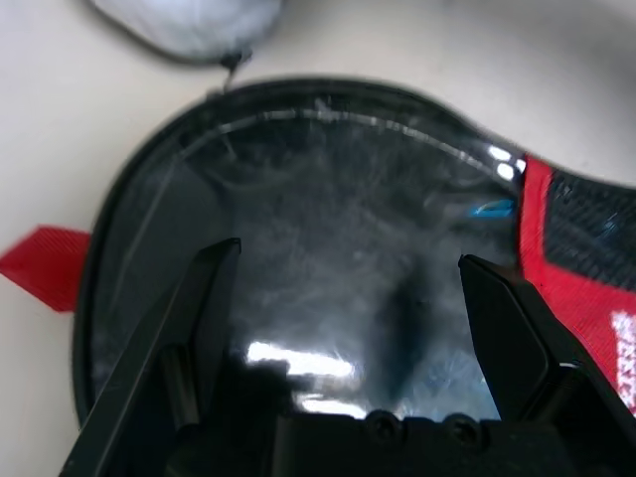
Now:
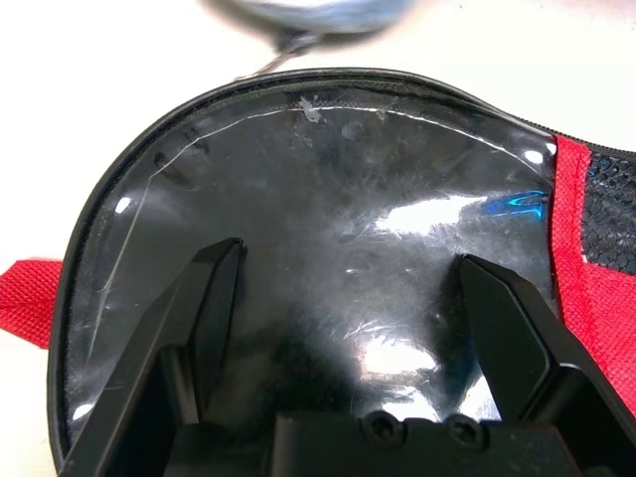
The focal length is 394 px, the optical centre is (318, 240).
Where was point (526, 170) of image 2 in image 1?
[498, 182]
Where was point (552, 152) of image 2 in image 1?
[521, 169]
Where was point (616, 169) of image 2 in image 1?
[570, 188]
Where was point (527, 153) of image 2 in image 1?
[500, 169]
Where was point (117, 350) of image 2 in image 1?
[135, 312]
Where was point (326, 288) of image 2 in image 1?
[331, 267]
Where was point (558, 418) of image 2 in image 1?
on the gripper
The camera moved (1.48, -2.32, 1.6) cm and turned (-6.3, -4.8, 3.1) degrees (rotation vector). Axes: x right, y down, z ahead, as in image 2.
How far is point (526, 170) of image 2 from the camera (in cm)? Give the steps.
Same point in image 1: (498, 182)
Lens distortion: small
Corrected for the turn = (498, 182) rotated by (6.3, 4.8, -3.1) degrees = (540, 122)
Parallax in y = 122 − 170 = -48 px
Pixels from centre = 122 − 240 = -118 px
Depth = (focal length × move down − pixels from centre × move ahead) / parallax = (394 × (-2.32) − (-118) × 1.6) / (-48) = (-914.08 − (-188.8)) / (-48) = -725.28 / (-48) = 15.1 cm
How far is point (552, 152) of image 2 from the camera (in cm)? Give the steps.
Same point in image 1: (521, 169)
Lens distortion: small
Corrected for the turn = (521, 169) rotated by (6.3, 4.8, -3.1) degrees = (566, 106)
Parallax in y = 106 − 152 = -46 px
Pixels from centre = 106 − 240 = -134 px
Depth = (focal length × move down − pixels from centre × move ahead) / parallax = (394 × (-2.32) − (-134) × 1.6) / (-46) = (-914.08 − (-214.4)) / (-46) = -699.68 / (-46) = 15.2 cm
